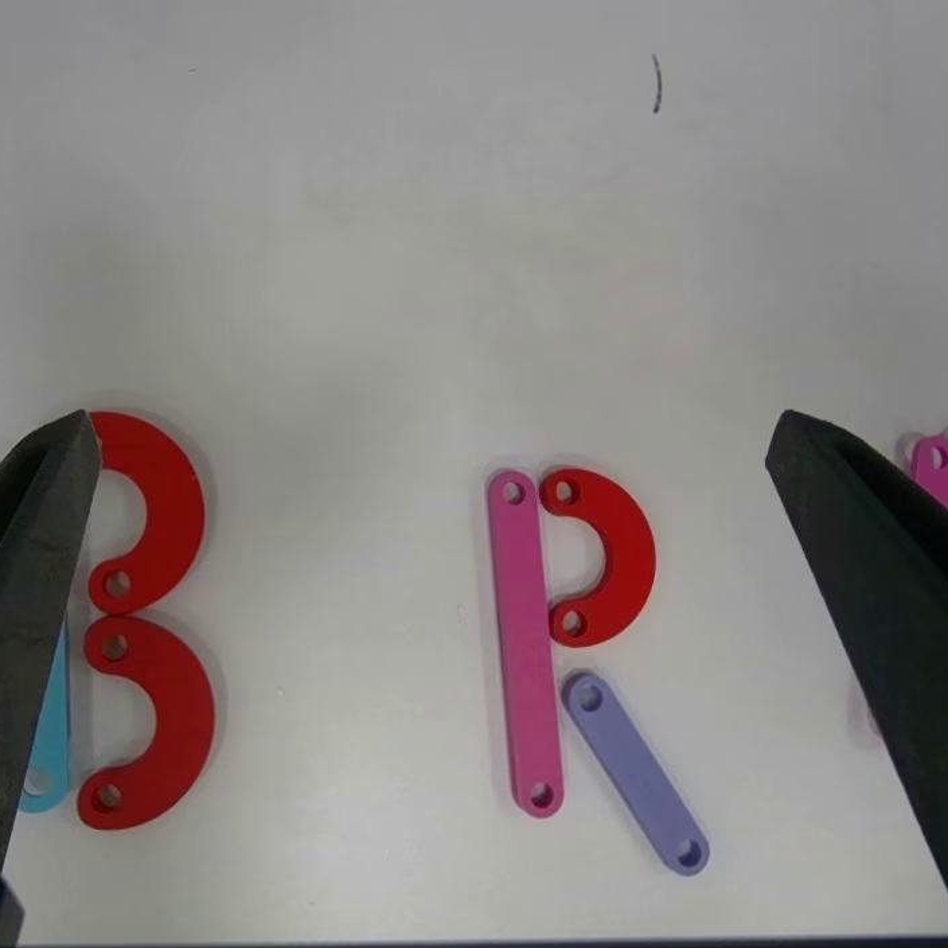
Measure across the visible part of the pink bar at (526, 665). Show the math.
Real span: about 13.1 cm
Opposite edges: (510, 470), (539, 816)
Apparent span = sqrt((539 - 510)^2 + (816 - 470)^2) = 347 px
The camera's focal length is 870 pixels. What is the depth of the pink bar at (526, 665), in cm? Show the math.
Depth = focal length * real span / apparent span = 870 * 13.1 / 347 = 32.8 cm
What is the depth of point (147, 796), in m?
0.299
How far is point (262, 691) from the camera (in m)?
0.316
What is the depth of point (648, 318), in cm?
36.1
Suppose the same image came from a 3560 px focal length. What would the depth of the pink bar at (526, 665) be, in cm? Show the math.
Depth = focal length * real span / apparent span = 3560 * 13.1 / 347 = 134.4 cm
